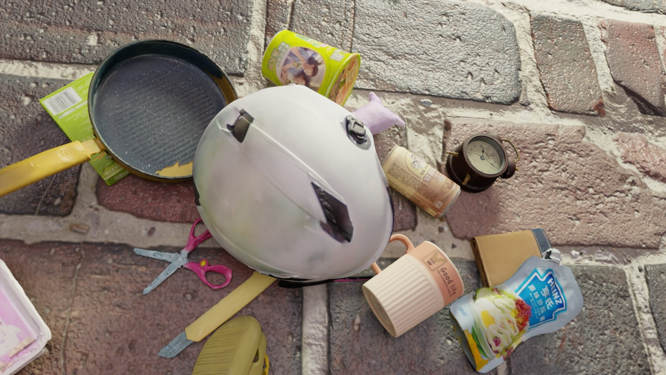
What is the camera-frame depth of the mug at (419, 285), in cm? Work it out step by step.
Edges: (369, 306), (446, 255)
Real span parallel to the image plane ≈ 12.2 cm
Span in pixels = √((446 - 369)² + (306 - 255)²) = 92 px
Focal length ≈ 480 px
Depth = focal length × real span / span in pixels = 480 × 12.2 / 92 = 63.7 cm
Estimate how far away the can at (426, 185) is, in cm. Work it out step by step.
Edges: (385, 157), (452, 204)
Real span parallel to the image plane ≈ 12.1 cm
Span in pixels = √((452 - 385)² + (204 - 157)²) = 82 px
Depth = focal length × real span / span in pixels = 480 × 12.1 / 82 = 70.8 cm
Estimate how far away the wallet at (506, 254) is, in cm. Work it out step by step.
Edges: (475, 263), (550, 242)
Real span parallel to the image plane ≈ 11.3 cm
Span in pixels = √((550 - 475)² + (263 - 242)²) = 78 px
Depth = focal length × real span / span in pixels = 480 × 11.3 / 78 = 69.5 cm
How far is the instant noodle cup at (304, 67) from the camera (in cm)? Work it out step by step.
Edges: (264, 52), (355, 82)
Real span parallel to the image plane ≈ 14.4 cm
Span in pixels = √((355 - 264)² + (82 - 52)²) = 96 px
Depth = focal length × real span / span in pixels = 480 × 14.4 / 96 = 72.0 cm
